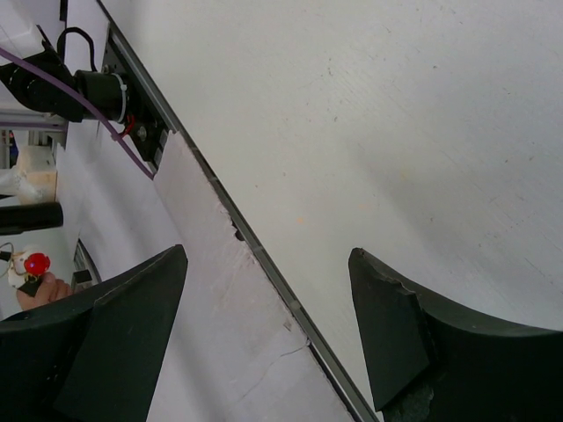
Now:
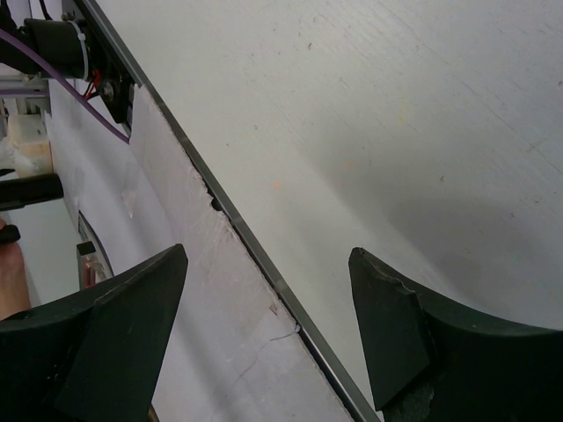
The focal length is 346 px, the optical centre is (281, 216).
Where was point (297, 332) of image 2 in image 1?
[308, 346]
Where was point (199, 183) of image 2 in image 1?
[225, 216]
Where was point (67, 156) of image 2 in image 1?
[74, 187]
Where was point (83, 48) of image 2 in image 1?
[123, 97]
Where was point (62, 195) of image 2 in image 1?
[61, 224]
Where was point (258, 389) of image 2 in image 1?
[262, 406]
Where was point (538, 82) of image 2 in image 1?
[493, 159]
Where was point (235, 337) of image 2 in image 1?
[243, 356]
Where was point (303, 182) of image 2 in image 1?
[323, 219]
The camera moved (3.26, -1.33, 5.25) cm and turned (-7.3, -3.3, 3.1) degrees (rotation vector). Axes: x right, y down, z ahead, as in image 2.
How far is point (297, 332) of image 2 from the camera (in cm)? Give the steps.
In image 1: (308, 346)
Lens distortion: small
Corrected for the turn = (308, 346) rotated by (7.3, 3.3, -3.1) degrees = (332, 296)
Shift in y = 296 - 332 = -36 px
Pixels from centre = 296 - 216 = 80 px
Depth = (focal length × move down - pixels from centre × move ahead) / shift = (346 × (-1.33) - 80 × 5.25) / (-36) = (-460.18 - 420) / (-36) = -880.18 / (-36) = 24.4 cm
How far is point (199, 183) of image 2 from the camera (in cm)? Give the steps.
In image 1: (225, 216)
Lens distortion: small
Corrected for the turn = (225, 216) rotated by (7.3, 3.3, -3.1) degrees = (244, 174)
Shift in x = 244 - 199 = 45 px
Pixels from centre = 244 - 281 = -37 px
Depth = (focal length × move right - pixels from centre × move ahead) / shift = (346 × 3.26 - (-37) × 5.25) / 45 = (1127.96 - (-194.25)) / 45 = 1322.21 / 45 = 29.4 cm
